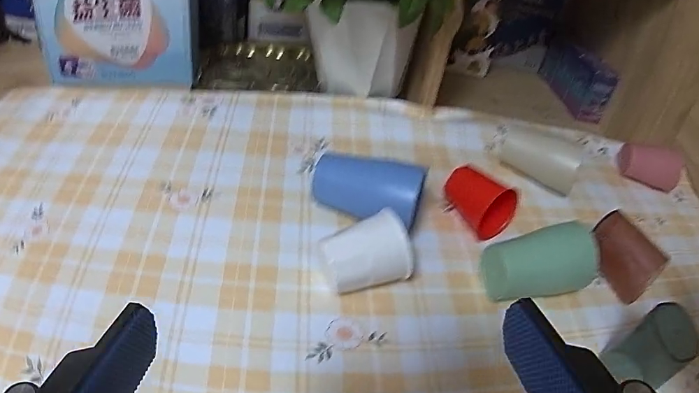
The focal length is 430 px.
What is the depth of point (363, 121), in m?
0.581
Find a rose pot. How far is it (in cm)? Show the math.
Pixel: (363, 54)
Endpoints: (312, 47), (412, 49)
Apparent size = sqrt((412 - 312)^2 + (49 - 47)^2) = 100 px
Physical size: about 14.0 cm
Depth = focal length * physical size / apparent size = 430 * 14.0 / 100 = 60.2 cm
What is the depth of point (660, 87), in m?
0.577
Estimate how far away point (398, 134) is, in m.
0.570
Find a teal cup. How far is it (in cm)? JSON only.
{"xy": [553, 259], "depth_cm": 35.8}
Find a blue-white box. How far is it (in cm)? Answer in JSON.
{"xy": [114, 7], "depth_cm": 57.1}
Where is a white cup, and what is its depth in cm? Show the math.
Pixel: (370, 253)
Endpoints: (322, 261), (409, 240)
Apparent size = sqrt((409 - 322)^2 + (261 - 240)^2) = 89 px
Physical size: about 7.5 cm
Depth = focal length * physical size / apparent size = 430 * 7.5 / 89 = 36.2 cm
